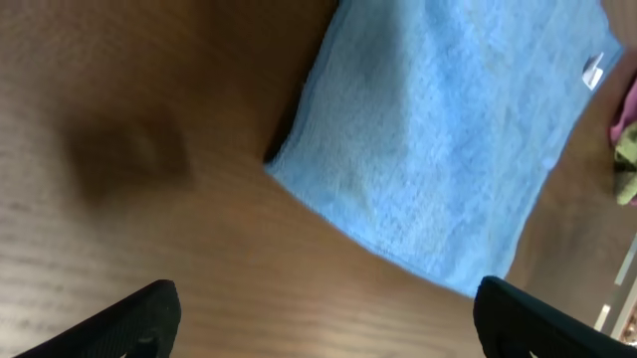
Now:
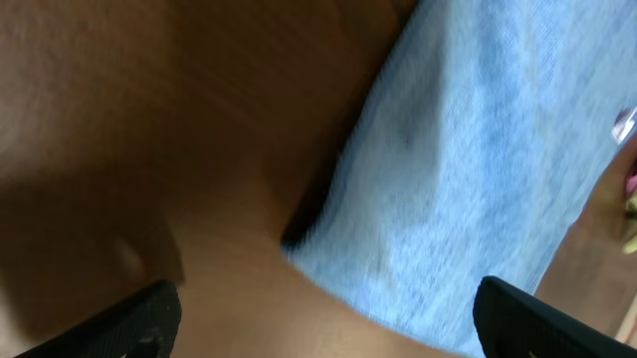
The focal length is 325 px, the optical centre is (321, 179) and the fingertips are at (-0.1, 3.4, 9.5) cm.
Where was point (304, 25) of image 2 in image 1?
out of view
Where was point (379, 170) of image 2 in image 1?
[342, 101]
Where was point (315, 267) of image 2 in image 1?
[290, 176]
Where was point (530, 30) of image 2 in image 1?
out of view
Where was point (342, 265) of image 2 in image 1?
[314, 177]
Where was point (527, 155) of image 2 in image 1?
[480, 90]
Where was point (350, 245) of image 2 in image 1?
[318, 159]
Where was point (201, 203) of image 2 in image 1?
[196, 120]
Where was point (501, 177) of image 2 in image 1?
[461, 113]
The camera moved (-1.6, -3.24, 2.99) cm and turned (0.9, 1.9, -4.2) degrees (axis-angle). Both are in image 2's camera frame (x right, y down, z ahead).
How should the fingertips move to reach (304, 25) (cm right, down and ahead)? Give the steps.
In image 1: out of view, so can't triangulate
Depth by eye ≈ 10.1 cm
Right of the camera = (x - centre x) × depth / focal length = (304 - 321) × 10.1 / 325 = -0.5 cm
Down from the camera = (y - centre y) × depth / focal length = (25 - 179) × 10.1 / 325 = -4.8 cm
Offset = (right, down, depth) - fingertips = (-0.5, -4.8, 10.1) - (-0.1, 3.4, 9.5) = (-0.4, -8.2, 0.6) cm
Between the fingers? no
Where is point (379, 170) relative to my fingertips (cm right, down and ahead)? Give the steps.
In image 1: (342, 101)
Lens distortion: small
With the camera's turn undone = (342, 101) rotated by (-0.9, -1.9, 4.2) degrees = (337, 108)
Parallax in y = 108 - 170 = -62 px
Pixels from centre = 108 - 179 = -71 px
Depth = (focal length × move down - pixels from centre × move ahead) / parallax = (325 × (-3.24) - (-71) × 2.99) / (-62) = (-1053 - (-212.29)) / (-62) = -840.71 / (-62) = 13.6 cm
Right of the camera = (x - centre x) × depth / focal length = (379 - 321) × 13.6 / 325 = 2.4 cm
Down from the camera = (y - centre y) × depth / focal length = (170 - 179) × 13.6 / 325 = -0.4 cm
Offset = (right, down, depth) - fingertips = (2.4, -0.4, 13.6) - (-0.1, 3.4, 9.5) = (2.5, -3.8, 4.1) cm
Between the fingers? no
